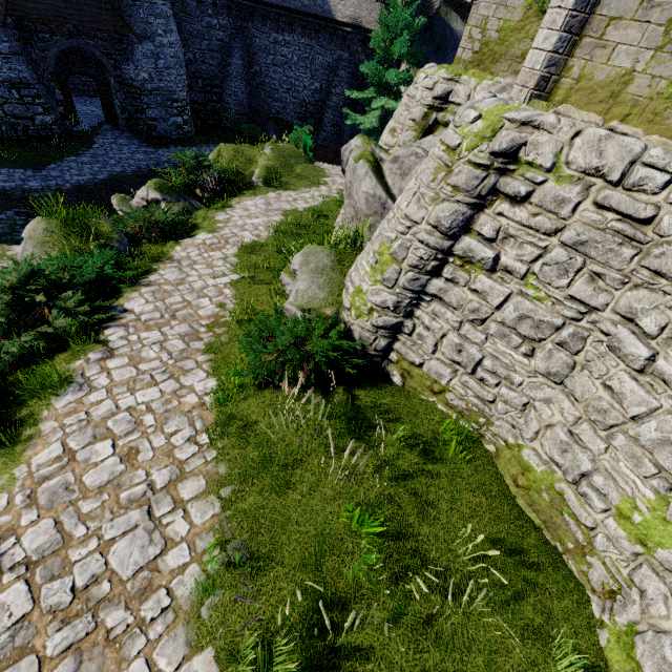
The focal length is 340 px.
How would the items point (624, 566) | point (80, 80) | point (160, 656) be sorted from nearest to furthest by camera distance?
point (160, 656)
point (624, 566)
point (80, 80)

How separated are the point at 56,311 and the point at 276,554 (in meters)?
5.77

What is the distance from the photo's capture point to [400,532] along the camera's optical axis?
4371 mm

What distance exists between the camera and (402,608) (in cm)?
379

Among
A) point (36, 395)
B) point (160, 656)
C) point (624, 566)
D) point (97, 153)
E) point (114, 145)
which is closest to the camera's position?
point (160, 656)

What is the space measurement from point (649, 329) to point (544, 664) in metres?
3.91

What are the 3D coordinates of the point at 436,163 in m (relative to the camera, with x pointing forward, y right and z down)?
(4.90, 1.46, -2.52)

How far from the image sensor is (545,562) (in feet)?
14.5

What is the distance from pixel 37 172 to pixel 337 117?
62.1 feet

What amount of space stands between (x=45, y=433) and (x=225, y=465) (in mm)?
2505

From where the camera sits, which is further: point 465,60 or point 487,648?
point 465,60

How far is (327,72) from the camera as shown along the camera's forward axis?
24.5m

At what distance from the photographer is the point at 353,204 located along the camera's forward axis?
25.4 ft

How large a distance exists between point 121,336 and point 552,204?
284 inches

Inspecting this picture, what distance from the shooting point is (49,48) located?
60.3 feet

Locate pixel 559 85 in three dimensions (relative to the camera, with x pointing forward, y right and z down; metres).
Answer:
(4.24, 2.82, -3.16)

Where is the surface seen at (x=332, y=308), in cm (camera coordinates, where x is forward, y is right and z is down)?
(661, -7, -55)

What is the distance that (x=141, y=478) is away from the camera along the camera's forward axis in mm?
4266

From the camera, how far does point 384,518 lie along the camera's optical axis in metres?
4.46

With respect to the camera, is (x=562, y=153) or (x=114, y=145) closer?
(x=562, y=153)

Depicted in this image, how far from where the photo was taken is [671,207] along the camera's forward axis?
11.8 ft

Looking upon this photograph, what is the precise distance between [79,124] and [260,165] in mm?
15492

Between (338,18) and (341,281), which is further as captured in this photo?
(338,18)
